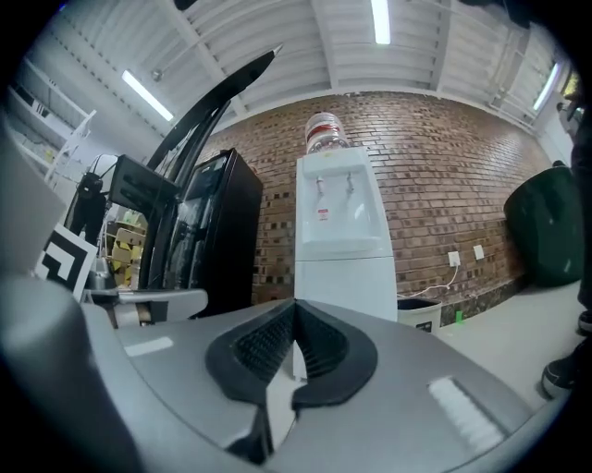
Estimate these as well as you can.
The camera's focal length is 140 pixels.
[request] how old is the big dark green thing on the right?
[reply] Can't tell its age from a photo.
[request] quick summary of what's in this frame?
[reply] A grey gripper with black jaws in the foreground faces a white water dispenser against a brick wall, with a tall black cabinet-like unit to its left and a dark green rounded object off to the right.
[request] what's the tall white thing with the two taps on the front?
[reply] It's a water dispenser.
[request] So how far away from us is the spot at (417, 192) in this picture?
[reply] 29.1 inches
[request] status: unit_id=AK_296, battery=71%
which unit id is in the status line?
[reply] The unit id is AK_296.
